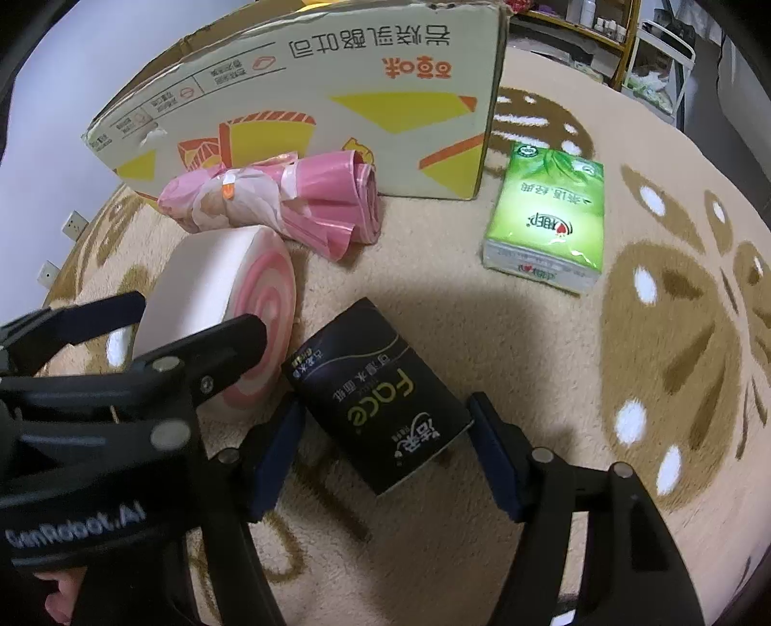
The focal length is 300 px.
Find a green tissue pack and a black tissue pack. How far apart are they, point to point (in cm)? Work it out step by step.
Green tissue pack: pixel (549, 217), depth ≈ 10.8 cm
Black tissue pack: pixel (376, 399), depth ≈ 10.3 cm
Difference in the image plane ≈ 10.3 cm
Depth difference = 10.8 − 10.3 = 0.5 cm
Distance = √(difference in the image plane² + depth difference²) = √(10.3² + 0.5²) = 10.3 cm
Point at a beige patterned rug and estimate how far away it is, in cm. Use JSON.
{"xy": [554, 361], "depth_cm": 11.8}
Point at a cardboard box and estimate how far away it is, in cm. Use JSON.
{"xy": [313, 96], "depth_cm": 9.4}
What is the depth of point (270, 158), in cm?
13.1
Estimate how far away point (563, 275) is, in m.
0.114
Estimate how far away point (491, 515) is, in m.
0.101
